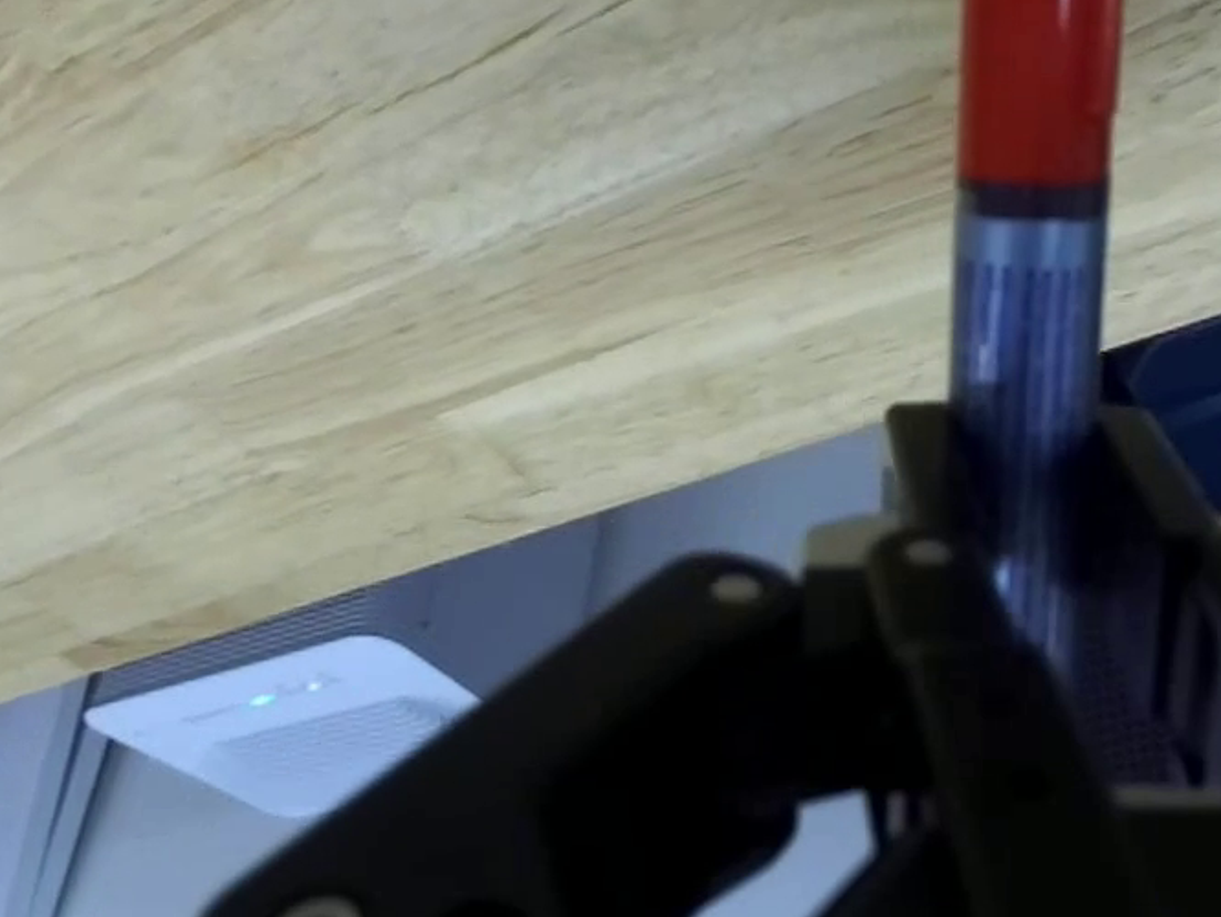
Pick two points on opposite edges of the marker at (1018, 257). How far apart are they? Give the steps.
True span ~ 1.7 cm
Endpoints: (956, 254), (1102, 262)
Span in the image = sqrt((1102 - 956)**2 + (262 - 254)**2) = 146 px
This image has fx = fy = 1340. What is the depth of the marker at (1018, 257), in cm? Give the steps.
Distance from the camera = focal length * true span / span in the image = 1340 * 1.7 / 146 = 15.6 cm
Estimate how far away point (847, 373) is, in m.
0.42
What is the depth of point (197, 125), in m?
0.36
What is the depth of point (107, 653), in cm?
59.7
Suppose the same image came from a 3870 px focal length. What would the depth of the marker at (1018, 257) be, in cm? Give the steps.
Distance from the camera = focal length * true span / span in the image = 3870 * 1.7 / 146 = 45.1 cm
